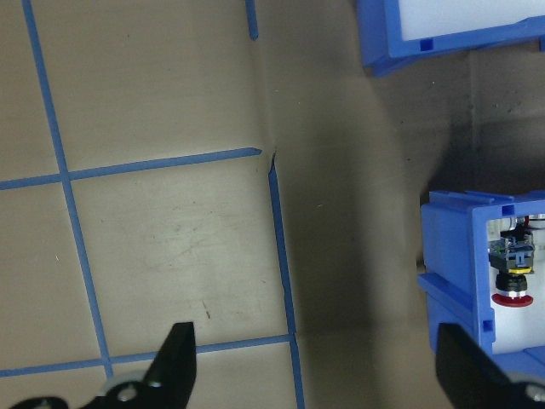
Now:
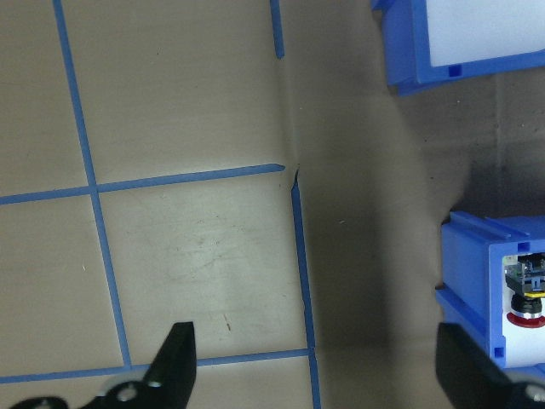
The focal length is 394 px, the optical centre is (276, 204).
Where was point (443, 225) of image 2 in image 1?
[422, 206]
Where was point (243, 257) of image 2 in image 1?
[222, 244]
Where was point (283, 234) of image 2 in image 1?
[262, 219]
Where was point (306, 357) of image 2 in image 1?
[287, 343]
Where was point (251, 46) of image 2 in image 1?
[224, 27]
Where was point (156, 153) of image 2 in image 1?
[129, 139]
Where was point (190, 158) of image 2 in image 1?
[164, 143]
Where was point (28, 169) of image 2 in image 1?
out of view
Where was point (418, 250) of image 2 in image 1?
[396, 233]
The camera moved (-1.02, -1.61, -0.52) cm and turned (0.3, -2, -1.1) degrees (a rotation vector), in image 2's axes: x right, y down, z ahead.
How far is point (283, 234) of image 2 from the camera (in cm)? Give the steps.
In image 1: (262, 219)
Lens distortion: small
With the camera's turn undone = (262, 219) rotated by (-0.3, 2, 1.1) degrees = (275, 221)
Shift in y = 221 − 234 = -13 px
Pixels from centre = 221 − 204 = 17 px
Depth = (focal length × move down − pixels from centre × move ahead) / shift = (394 × (-1.61) − 17 × (-0.52)) / (-13) = (-634.34 − (-8.84)) / (-13) = -625.5 / (-13) = 48.1 cm
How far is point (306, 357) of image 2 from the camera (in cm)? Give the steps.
In image 1: (287, 343)
Lens distortion: small
With the camera's turn undone = (287, 343) rotated by (-0.3, 2, 1.1) degrees = (298, 346)
Shift in y = 346 − 357 = -11 px
Pixels from centre = 346 − 204 = 142 px
Depth = (focal length × move down − pixels from centre × move ahead) / shift = (394 × (-1.61) − 142 × (-0.52)) / (-11) = (-634.34 − (-73.84)) / (-11) = -560.5 / (-11) = 51.0 cm
